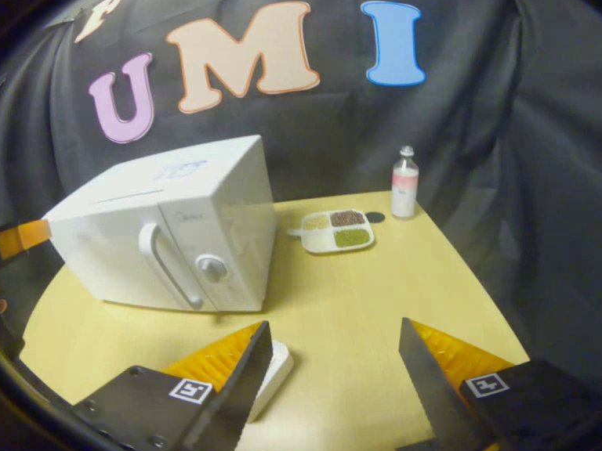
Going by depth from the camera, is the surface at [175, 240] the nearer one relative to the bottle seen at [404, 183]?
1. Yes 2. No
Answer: 1. Yes
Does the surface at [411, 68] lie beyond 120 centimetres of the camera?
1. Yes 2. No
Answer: 2. No
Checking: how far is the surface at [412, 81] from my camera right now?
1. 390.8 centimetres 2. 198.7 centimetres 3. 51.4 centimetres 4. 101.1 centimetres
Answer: 3. 51.4 centimetres
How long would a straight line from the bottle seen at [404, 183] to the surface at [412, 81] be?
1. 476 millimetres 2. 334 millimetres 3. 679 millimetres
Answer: 2. 334 millimetres
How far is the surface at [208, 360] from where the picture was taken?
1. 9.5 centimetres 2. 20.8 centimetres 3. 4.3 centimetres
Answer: 1. 9.5 centimetres
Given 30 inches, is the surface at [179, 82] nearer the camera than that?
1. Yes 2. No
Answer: 1. Yes
